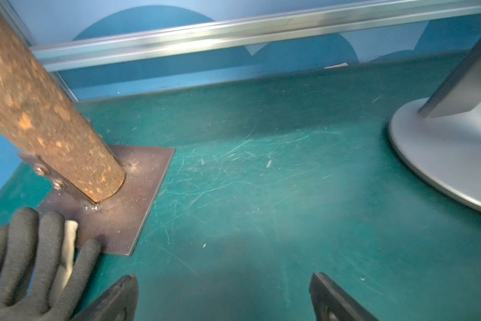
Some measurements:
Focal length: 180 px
Along the tool axis, the glove located at (13, 246) sits beyond the tool tip by 4.9 centimetres.
Centering the tool tip on the glove located at (13, 246) calls for a sideways translation of 18.1 centimetres left.
